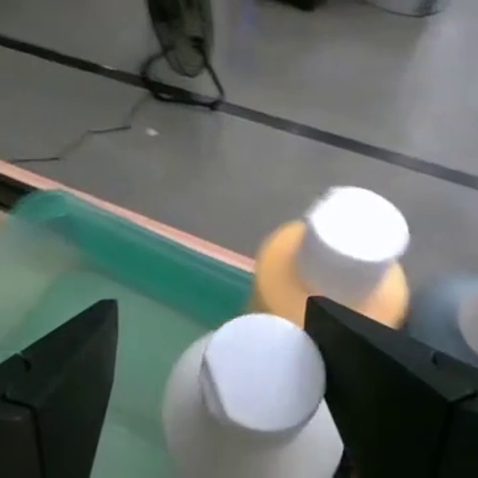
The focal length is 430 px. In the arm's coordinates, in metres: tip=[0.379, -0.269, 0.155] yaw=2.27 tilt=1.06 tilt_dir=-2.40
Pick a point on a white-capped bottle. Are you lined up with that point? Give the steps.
White-capped bottle: at (256, 385)
Going straight down, the gripper lands at: (220, 463)
Offset right in the picture ≈ 0.005 m
Offset up in the picture ≈ -0.022 m, ignoring height (the point only appears above the landing spot because of the viewpoint)
Picture right, in the arm's axes = (cos(yaw), sin(yaw)) = (cos(2.27), sin(2.27)) = (-0.644, 0.765)
Picture up, in the arm's axes = (-sin(yaw), cos(yaw)) = (-0.765, -0.644)
Move = offset right · picture right + offset up · picture up = 0.005 · (-0.644, 0.765) + (-0.022) · (-0.765, -0.644) = (0.014, 0.018) m
New position = tip + move = (0.379, -0.269) + (0.014, 0.018) = (0.393, -0.251) m
Distance to move = √(0.014² + 0.018²) = 0.023 m
Lined up (within 0.02 m)? 0.023 ≥ 0.02, so no
